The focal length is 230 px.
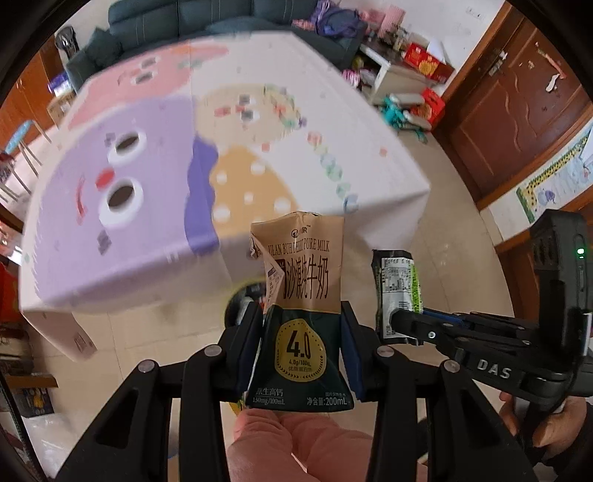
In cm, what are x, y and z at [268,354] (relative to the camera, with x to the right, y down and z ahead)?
(-1.2, 4.5, 9.2)

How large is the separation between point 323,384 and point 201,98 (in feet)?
1.297

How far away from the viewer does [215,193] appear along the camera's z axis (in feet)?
0.745

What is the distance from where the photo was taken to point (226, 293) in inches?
31.93

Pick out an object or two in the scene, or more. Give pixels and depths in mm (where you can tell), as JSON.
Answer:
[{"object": "wrapper", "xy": [398, 289], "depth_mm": 155}, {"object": "dark sofa", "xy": [193, 22]}, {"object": "cartoon cloth", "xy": [159, 174], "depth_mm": 225}, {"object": "bin", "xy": [237, 296], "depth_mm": 626}]

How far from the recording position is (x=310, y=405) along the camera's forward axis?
0.259ft

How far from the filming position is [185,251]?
0.205m

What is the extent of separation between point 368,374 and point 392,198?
0.254m

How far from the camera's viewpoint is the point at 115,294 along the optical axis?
20.7 centimetres

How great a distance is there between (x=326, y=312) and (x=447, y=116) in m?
2.255

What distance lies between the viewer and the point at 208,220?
215 mm

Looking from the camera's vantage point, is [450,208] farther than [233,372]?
Yes

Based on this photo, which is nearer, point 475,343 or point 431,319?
point 475,343

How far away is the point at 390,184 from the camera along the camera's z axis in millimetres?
276

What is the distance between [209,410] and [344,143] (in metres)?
0.320

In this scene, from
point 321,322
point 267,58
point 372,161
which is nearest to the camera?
point 321,322

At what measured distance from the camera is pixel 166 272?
0.730 feet

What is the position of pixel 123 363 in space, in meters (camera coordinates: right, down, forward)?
(-0.684, 0.448, 0.631)
